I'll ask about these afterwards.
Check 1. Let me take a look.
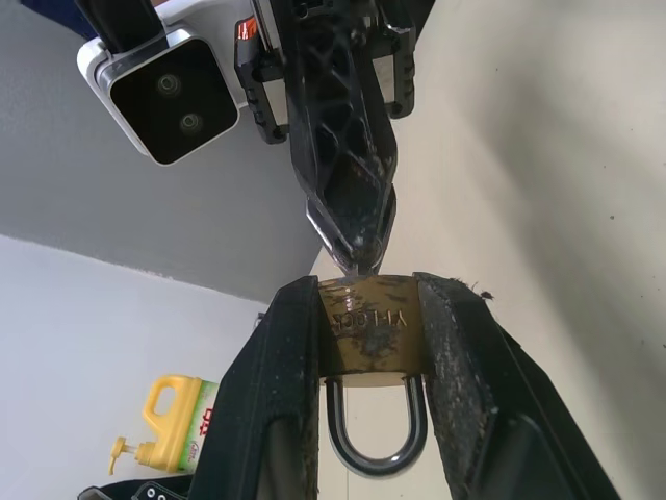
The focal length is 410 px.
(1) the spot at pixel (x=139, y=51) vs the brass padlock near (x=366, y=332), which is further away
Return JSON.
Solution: {"result": "spot at pixel (x=139, y=51)"}
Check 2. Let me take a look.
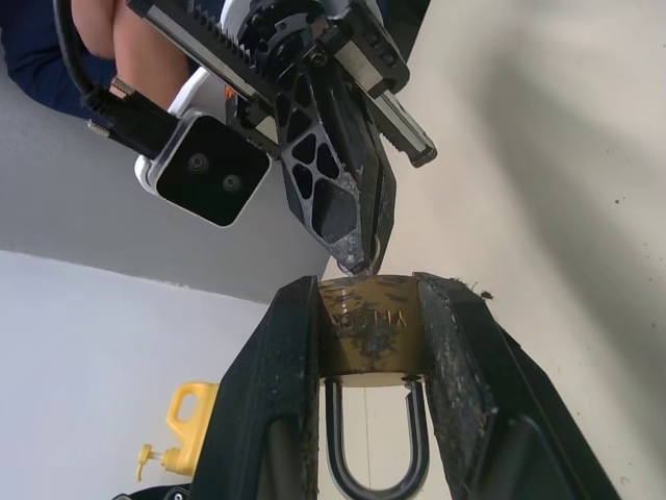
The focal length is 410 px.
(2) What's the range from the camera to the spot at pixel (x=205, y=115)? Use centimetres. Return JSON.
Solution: {"result_cm": 14.8}
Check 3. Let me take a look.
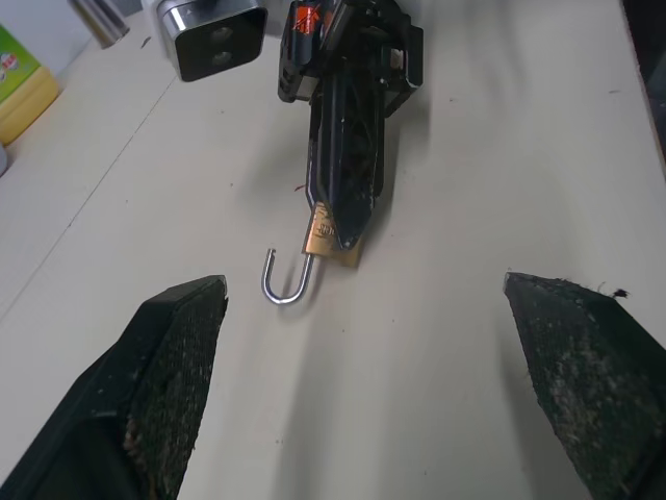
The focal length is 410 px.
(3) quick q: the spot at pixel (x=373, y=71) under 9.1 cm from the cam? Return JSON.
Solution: {"result": false}
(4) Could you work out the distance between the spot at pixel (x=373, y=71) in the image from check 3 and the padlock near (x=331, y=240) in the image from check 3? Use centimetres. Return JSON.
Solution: {"result_cm": 7.3}
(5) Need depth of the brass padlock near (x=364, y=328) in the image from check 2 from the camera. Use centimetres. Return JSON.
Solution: {"result_cm": 8.8}
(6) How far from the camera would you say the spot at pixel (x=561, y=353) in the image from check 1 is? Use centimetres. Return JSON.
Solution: {"result_cm": 18.1}
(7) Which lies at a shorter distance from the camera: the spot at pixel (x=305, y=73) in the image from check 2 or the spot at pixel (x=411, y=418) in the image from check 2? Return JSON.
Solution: {"result": "spot at pixel (x=411, y=418) in the image from check 2"}
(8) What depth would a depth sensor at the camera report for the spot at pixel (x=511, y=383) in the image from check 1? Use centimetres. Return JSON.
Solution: {"result_cm": 6.2}
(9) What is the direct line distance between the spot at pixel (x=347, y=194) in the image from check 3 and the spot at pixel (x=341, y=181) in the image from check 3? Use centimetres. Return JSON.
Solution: {"result_cm": 0.6}
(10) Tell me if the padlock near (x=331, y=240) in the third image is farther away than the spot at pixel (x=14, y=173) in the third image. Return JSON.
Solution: {"result": false}
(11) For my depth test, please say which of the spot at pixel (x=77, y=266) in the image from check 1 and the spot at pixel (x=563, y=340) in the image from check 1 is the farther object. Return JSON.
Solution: {"result": "spot at pixel (x=77, y=266) in the image from check 1"}
